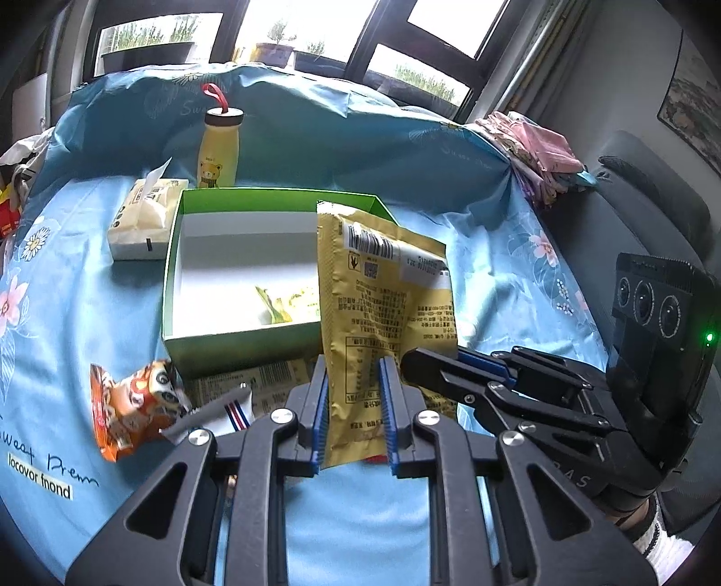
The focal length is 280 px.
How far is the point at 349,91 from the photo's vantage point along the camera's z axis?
499 mm

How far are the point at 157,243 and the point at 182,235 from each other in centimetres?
3.4

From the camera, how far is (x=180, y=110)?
349mm

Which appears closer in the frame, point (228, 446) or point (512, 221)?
point (228, 446)

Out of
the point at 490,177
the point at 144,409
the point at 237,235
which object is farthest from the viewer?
the point at 490,177

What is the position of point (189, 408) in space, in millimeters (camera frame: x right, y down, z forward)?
(-129, 85, 165)

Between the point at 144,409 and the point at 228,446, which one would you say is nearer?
the point at 228,446

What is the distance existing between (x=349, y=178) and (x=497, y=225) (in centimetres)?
41.5

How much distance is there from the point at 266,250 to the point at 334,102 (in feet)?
1.210

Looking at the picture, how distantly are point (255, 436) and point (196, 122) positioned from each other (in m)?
0.550

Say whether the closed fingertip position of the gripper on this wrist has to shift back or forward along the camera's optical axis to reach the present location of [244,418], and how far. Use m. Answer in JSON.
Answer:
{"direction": "forward", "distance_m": 0.028}

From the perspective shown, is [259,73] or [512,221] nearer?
[259,73]

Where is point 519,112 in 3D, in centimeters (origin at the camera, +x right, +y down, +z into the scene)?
(76.0, -87.7, 95.6)

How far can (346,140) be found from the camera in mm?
493

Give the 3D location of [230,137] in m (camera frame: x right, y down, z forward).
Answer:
(-0.198, -0.237, 0.333)

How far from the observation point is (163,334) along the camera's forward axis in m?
0.154

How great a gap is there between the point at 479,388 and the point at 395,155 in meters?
0.556

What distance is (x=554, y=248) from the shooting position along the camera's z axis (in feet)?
2.142

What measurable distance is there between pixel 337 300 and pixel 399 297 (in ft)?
0.115

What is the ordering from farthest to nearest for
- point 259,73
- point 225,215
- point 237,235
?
point 259,73 → point 237,235 → point 225,215

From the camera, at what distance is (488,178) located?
0.645 metres

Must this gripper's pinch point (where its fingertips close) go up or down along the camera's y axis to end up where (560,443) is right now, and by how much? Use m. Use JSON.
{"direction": "down", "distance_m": 0.021}

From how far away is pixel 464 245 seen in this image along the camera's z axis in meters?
0.518

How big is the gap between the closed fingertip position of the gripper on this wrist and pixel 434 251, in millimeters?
78

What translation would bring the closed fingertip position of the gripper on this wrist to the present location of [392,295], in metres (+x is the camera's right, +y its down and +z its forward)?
(0.015, -0.035, 0.003)

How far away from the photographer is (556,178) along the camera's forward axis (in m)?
0.637

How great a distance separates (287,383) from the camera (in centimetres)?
20.9
